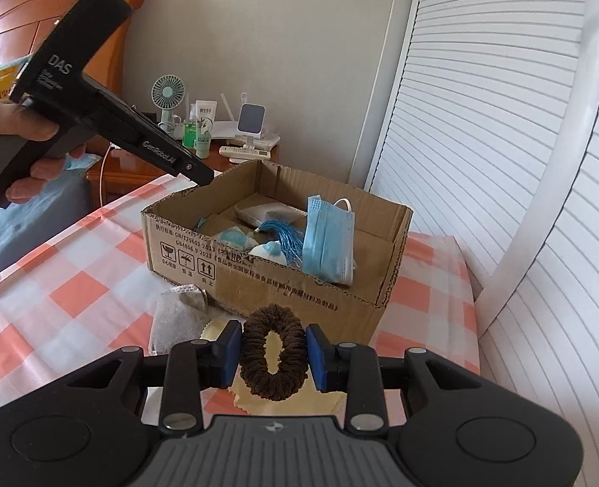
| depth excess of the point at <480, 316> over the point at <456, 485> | 35.9 cm. |
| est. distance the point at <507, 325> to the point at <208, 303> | 36.7 cm. |
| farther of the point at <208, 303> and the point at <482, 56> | The point at <482, 56>. |
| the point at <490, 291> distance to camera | 38.6 cm. |
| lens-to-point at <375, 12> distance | 82.1 cm. |
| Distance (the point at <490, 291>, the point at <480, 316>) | 3.8 cm. |
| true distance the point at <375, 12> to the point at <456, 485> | 114.2 cm. |
